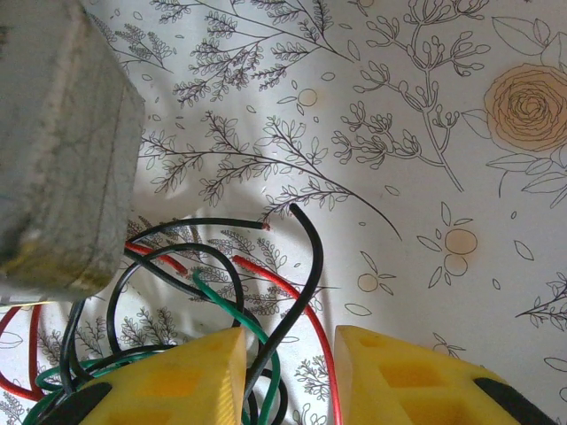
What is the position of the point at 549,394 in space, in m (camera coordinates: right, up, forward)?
(0.102, -0.071, 0.133)

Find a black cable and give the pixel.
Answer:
[306,292]

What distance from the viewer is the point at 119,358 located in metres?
0.144

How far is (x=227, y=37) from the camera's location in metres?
0.175

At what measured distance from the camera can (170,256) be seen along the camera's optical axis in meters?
0.167

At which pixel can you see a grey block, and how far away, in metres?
[53, 142], 0.043 metres

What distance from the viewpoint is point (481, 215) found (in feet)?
0.474

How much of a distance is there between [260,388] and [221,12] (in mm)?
184

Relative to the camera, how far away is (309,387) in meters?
0.149

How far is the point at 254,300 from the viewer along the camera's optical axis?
0.157m

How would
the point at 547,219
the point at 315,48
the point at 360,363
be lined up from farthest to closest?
the point at 315,48 > the point at 547,219 > the point at 360,363

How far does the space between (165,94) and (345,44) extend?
93 millimetres

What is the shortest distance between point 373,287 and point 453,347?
0.130 ft

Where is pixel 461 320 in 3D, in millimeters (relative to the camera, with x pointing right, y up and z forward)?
(72, -44, 141)

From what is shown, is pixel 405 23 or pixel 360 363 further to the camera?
pixel 405 23

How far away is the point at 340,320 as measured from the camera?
0.150 meters

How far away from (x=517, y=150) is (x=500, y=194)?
20mm

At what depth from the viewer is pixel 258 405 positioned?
150 millimetres

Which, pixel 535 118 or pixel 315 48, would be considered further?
pixel 315 48
